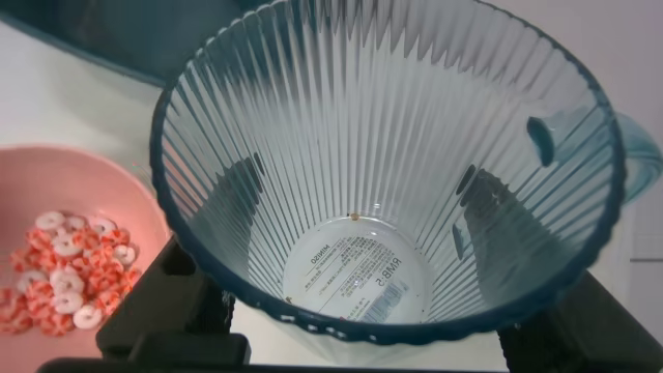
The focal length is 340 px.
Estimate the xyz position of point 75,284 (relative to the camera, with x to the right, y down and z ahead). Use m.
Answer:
(-0.177, 0.065, 0.232)

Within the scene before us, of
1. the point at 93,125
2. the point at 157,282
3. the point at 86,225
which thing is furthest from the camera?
the point at 93,125

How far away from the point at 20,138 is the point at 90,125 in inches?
1.87

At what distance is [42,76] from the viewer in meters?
0.271

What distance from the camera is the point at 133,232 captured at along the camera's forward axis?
0.256 meters

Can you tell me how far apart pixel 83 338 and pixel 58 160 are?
0.410 feet

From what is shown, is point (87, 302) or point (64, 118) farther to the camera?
point (64, 118)

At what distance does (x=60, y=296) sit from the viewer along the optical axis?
226 mm

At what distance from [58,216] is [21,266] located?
41mm

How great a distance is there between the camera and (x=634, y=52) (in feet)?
1.409

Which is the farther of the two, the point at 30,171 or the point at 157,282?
the point at 30,171

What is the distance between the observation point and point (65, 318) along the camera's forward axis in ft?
0.754

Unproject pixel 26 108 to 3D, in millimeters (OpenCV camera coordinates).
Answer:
(-239, -65, 263)

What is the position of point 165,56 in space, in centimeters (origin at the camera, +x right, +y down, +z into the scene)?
(-14.6, -11.9, 29.8)

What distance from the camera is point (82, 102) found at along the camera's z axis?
27.7cm

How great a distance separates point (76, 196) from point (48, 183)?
18 millimetres

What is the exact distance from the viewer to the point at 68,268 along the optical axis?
0.766ft

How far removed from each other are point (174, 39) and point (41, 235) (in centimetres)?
19.3

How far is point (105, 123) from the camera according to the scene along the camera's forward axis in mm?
279

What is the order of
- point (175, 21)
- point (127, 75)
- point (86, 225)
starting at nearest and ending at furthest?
point (127, 75), point (86, 225), point (175, 21)

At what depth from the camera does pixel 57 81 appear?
0.274 m

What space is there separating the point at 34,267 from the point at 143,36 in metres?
0.206
